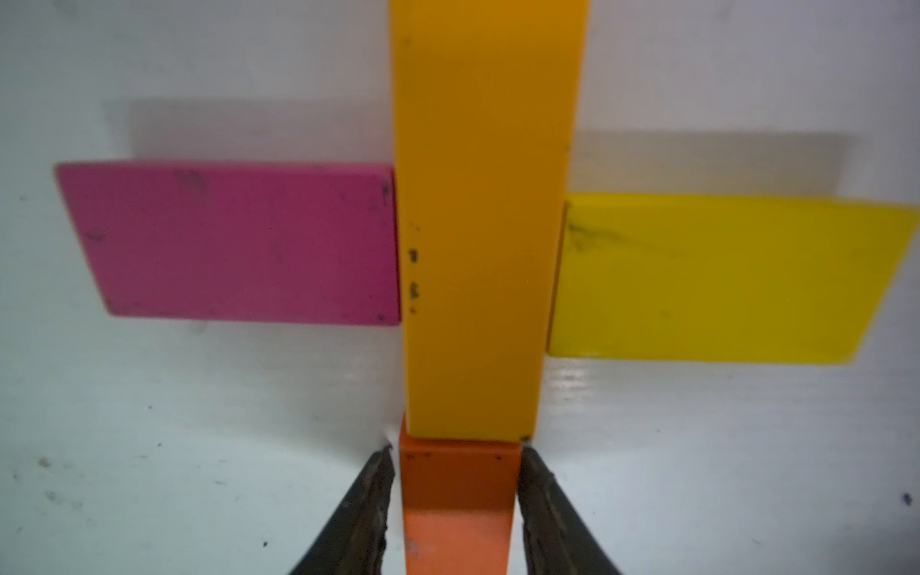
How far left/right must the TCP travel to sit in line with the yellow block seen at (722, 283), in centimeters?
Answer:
Right 5.0 centimetres.
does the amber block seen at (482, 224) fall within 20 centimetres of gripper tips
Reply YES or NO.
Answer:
YES.
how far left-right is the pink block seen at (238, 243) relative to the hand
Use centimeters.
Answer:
Left 4.0 centimetres.
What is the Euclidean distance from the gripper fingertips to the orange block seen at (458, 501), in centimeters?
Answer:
1.6 centimetres.
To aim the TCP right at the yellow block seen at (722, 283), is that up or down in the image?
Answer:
Up.
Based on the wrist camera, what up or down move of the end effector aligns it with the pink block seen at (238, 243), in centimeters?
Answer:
Up 6.7 centimetres.
